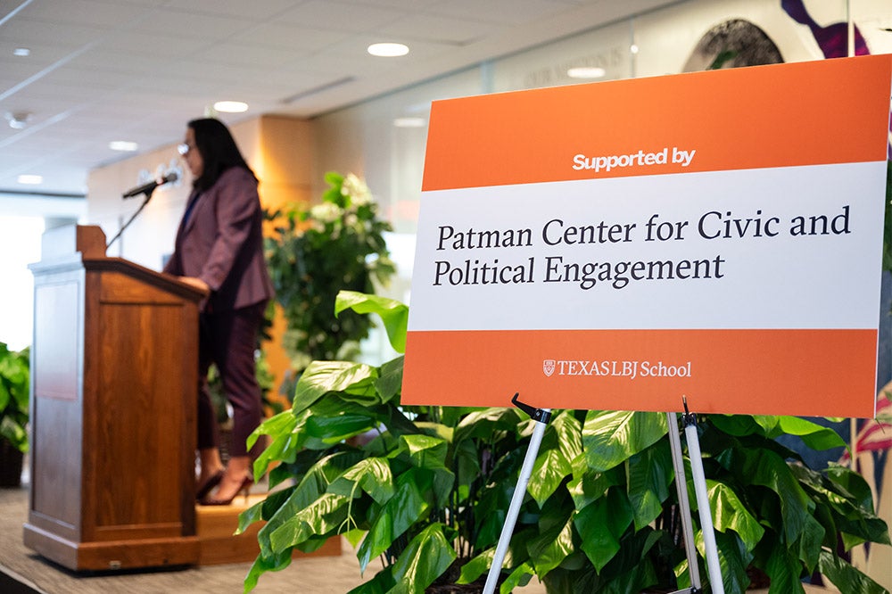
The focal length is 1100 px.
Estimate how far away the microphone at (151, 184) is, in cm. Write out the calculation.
Edges: (123, 199), (179, 175)
True size across the view: about 22.6 cm
Size in the image = sqrt((179 - 123)^2 + (199 - 175)^2) = 61 px
Depth = focal length * true size / size in the image = 1100 * 22.6 / 61 = 407.5 cm
